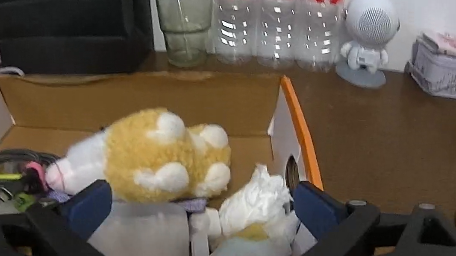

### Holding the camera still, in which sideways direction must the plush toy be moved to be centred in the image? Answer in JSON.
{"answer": "right"}

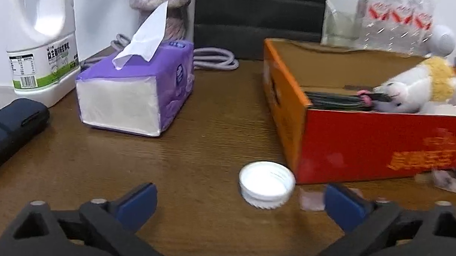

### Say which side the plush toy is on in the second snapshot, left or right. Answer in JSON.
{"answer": "right"}

